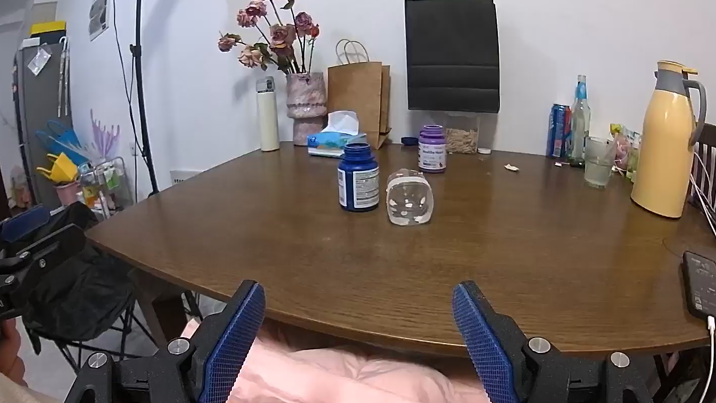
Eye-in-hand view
If someone subtracted the length of the blue cup-like bottle located at (359, 173) from the length of the black bag located at (451, 34) and got a positive number, did they make an error?
Answer:
no
If the blue cup-like bottle located at (359, 173) and the black bag located at (451, 34) were each packed in a box cut exactly to size, which box would the black bag located at (451, 34) go into, the bigger box or the smaller box?
Answer:
the bigger box
